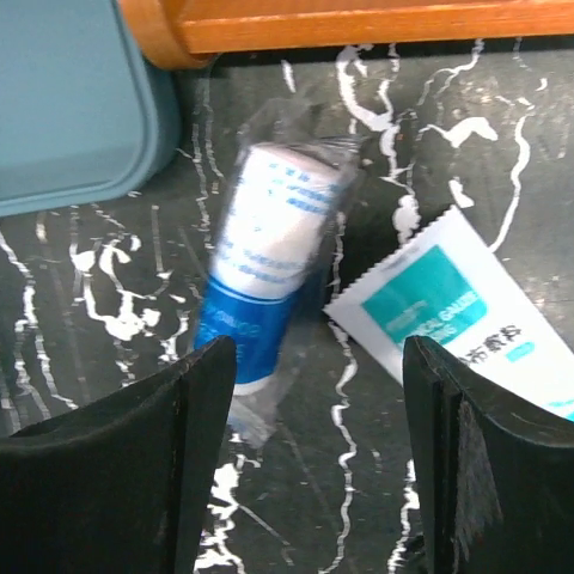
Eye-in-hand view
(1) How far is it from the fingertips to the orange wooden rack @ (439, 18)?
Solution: 97 millimeters.
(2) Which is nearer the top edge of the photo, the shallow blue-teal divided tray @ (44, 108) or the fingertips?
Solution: The shallow blue-teal divided tray @ (44, 108).
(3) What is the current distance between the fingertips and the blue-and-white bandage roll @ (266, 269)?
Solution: 29 millimeters.
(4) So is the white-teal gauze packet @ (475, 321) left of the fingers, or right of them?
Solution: Right.
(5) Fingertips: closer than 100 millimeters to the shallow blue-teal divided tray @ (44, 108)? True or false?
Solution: False.
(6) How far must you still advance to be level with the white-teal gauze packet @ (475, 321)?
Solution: 17 millimeters.
